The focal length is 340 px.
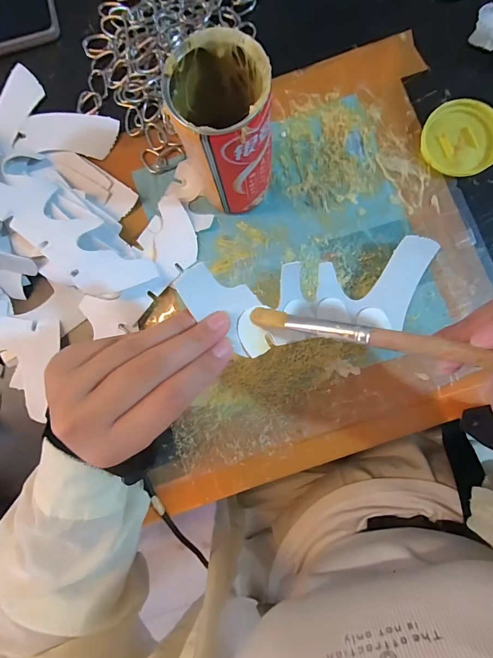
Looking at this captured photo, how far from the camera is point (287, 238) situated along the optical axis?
30.8 cm

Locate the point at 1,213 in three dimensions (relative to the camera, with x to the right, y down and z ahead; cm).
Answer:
(-20.4, -9.6, 28.3)

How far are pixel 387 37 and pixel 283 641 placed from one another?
48.6cm

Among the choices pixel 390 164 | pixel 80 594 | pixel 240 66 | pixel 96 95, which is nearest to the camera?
pixel 240 66

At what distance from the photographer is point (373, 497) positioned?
0.36 metres

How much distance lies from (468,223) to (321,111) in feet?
0.55

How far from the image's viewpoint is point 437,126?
299 mm

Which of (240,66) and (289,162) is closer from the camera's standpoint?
(240,66)

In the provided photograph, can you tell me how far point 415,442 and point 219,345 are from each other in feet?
1.03

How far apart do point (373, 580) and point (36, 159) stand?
18.00 inches

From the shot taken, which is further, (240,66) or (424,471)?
(424,471)

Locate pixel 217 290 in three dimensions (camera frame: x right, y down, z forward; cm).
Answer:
(-1.7, -2.3, 19.9)

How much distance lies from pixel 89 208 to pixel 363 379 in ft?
0.94

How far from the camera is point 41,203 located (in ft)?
0.97

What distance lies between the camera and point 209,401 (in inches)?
11.95

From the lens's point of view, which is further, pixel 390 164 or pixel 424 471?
pixel 424 471

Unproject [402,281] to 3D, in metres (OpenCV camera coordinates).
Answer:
(0.130, -0.040, 0.283)

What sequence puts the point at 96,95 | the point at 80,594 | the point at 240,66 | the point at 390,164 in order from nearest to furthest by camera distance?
the point at 240,66 < the point at 80,594 < the point at 390,164 < the point at 96,95

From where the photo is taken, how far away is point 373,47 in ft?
1.03

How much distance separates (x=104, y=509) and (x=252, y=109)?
286 millimetres

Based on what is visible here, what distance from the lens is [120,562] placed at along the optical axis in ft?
0.88

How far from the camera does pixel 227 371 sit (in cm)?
30.3

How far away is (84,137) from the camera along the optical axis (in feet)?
1.09
